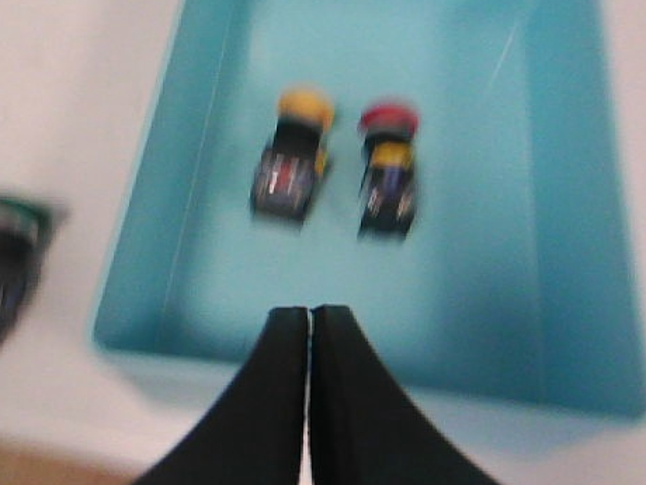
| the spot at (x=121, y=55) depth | 46.9 centimeters |
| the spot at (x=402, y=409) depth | 8.3 centimeters |
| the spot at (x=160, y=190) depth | 36.2 centimeters |
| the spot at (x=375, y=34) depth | 49.4 centimeters |
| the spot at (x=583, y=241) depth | 36.6 centimeters |
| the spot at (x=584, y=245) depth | 36.3 centimeters |
